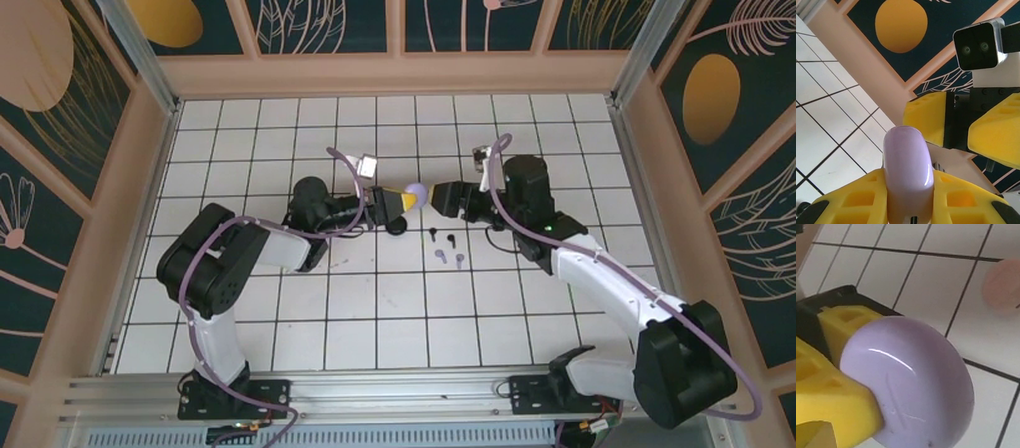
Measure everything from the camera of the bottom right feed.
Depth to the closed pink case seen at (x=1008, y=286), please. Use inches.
13.0 in
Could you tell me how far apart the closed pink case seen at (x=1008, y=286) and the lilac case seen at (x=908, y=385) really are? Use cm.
23.0 cm
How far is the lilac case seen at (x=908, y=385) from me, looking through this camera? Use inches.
4.8 in
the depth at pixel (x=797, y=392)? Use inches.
5.3 in
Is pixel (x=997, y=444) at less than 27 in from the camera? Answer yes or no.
Yes
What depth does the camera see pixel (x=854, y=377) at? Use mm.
137 mm
